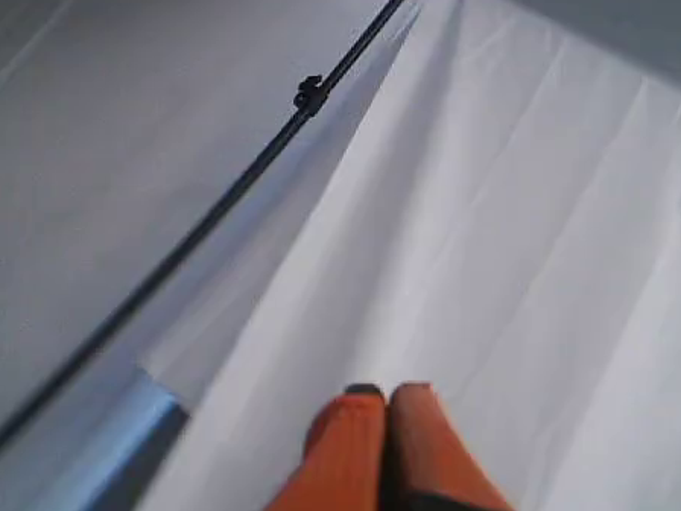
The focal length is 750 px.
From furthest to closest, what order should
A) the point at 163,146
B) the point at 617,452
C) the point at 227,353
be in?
the point at 163,146
the point at 227,353
the point at 617,452

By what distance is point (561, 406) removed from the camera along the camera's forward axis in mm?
592

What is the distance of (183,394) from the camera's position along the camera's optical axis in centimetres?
67.5

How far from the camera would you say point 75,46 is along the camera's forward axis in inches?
37.49

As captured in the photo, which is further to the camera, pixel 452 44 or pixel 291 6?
pixel 291 6

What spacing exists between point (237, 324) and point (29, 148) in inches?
16.32

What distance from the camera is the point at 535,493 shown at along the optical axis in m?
0.57

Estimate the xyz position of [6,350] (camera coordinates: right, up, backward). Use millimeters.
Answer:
(-354, -101, -828)

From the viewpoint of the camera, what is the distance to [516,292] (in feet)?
2.05

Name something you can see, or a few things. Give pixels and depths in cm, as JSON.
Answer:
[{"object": "white backdrop", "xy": [582, 286], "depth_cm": 62.4}]

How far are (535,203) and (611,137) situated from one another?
0.10 metres

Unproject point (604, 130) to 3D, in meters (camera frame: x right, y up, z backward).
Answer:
(0.241, 0.115, -0.671)

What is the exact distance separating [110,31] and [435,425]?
0.95m

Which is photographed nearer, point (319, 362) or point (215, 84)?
point (319, 362)

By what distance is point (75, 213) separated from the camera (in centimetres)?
87.5

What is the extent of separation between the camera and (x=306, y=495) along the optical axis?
8.3cm

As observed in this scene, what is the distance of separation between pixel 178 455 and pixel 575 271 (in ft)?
1.19

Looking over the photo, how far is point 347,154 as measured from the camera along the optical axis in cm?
67.2
